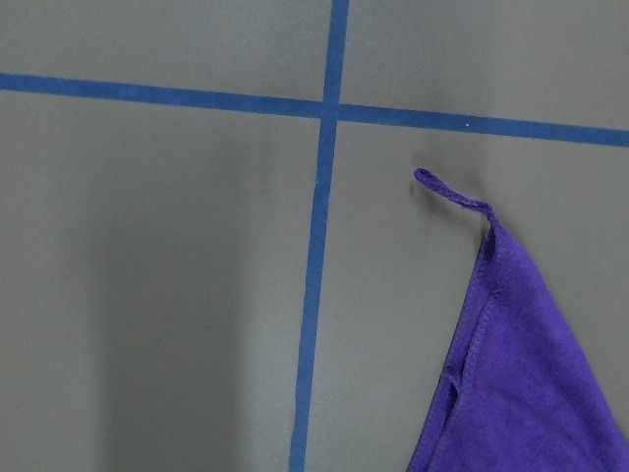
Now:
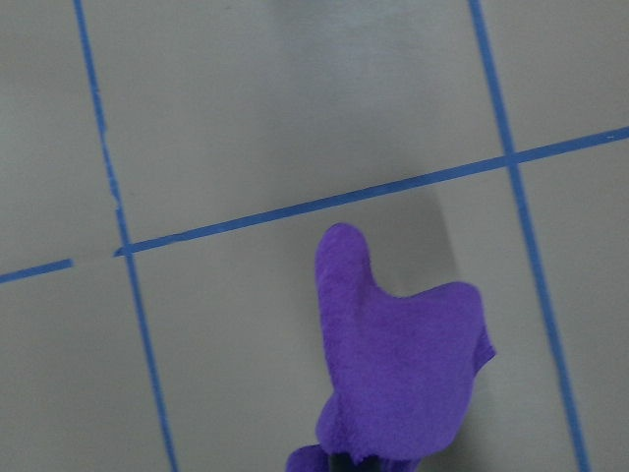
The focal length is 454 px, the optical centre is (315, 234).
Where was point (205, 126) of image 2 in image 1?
out of view
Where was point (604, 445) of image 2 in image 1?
out of view
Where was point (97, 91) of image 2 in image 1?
out of view
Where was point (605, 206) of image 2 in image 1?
[366, 214]
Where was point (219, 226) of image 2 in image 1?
out of view
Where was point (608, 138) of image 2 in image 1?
[400, 122]
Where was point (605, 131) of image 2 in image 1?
[400, 111]
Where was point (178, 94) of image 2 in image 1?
out of view
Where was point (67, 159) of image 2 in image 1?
out of view
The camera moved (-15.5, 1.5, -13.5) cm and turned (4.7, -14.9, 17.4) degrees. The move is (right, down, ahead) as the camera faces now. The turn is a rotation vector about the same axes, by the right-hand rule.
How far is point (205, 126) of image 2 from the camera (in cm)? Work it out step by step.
Match in image 1: out of view, so can't triangulate
Estimated depth ~ 48.1 cm
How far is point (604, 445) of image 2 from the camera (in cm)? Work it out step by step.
Match in image 1: out of view, so can't triangulate
Estimated depth ~ 40.4 cm
